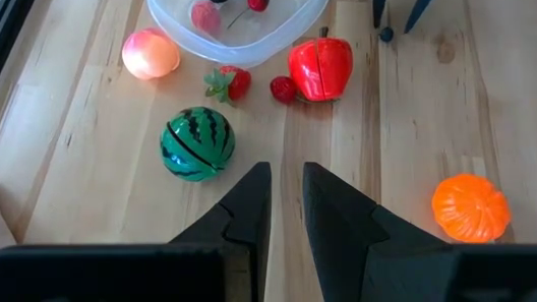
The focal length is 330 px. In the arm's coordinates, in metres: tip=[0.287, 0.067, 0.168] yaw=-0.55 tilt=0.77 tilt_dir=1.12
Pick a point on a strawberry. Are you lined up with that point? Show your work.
Strawberry: pixel (230, 78)
Spot straight below the gripper: (297, 232)
Offset right in the picture ~ -0.055 m
Offset up in the picture ~ 0.133 m
Picture right, in the arm's axes = (cos(yaw), sin(yaw)) = (cos(-0.55), sin(-0.55)) = (0.853, -0.523)
Picture up, in the arm's axes = (-sin(yaw), cos(yaw)) = (0.523, 0.853)
Move = offset right * picture right + offset up * picture up = -0.055 * (0.853, -0.523) + 0.133 * (0.523, 0.853) = (0.023, 0.142) m
New position = tip + move = (0.287, 0.067) + (0.023, 0.142) = (0.310, 0.209) m
Length of the move = sqrt(0.023**2 + 0.142**2) = 0.144 m
Lined up (within 0.02 m)? 0.144 >= 0.02, so no
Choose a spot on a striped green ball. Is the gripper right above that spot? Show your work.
Striped green ball: pixel (197, 137)
Spot straight below the gripper: (297, 232)
Offset right in the picture ~ -0.072 m
Offset up in the picture ~ 0.064 m
Picture right, in the arm's axes = (cos(yaw), sin(yaw)) = (cos(-0.55), sin(-0.55)) = (0.853, -0.523)
Picture up, in the arm's axes = (-sin(yaw), cos(yaw)) = (0.523, 0.853)
Move = offset right * picture right + offset up * picture up = -0.072 * (0.853, -0.523) + 0.064 * (0.523, 0.853) = (-0.028, 0.092) m
New position = tip + move = (0.287, 0.067) + (-0.028, 0.092) = (0.259, 0.159) m
Length of the move = sqrt((-0.028)**2 + 0.092**2) = 0.096 m
Lined up (within 0.02 m)? 0.096 >= 0.02, so no
